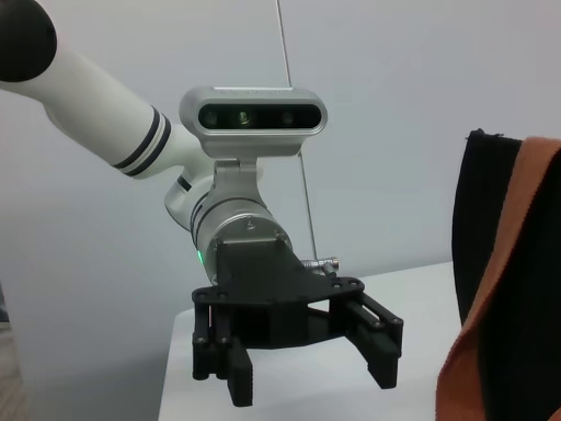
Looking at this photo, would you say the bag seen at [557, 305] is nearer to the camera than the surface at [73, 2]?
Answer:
Yes.
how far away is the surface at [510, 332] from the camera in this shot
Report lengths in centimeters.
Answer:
33.1 centimeters.
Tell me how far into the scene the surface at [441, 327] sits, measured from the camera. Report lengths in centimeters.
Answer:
65.0 centimeters.
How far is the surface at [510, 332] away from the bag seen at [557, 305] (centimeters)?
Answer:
3.3 centimeters.
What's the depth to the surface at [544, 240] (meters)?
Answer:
0.311 meters.
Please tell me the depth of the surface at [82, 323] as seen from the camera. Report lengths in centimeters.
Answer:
83.5 centimeters.
